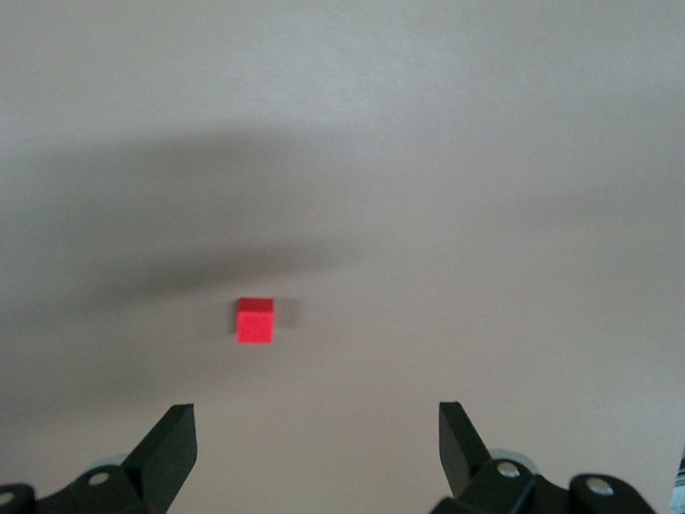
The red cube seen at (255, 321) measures 3.6 cm across.
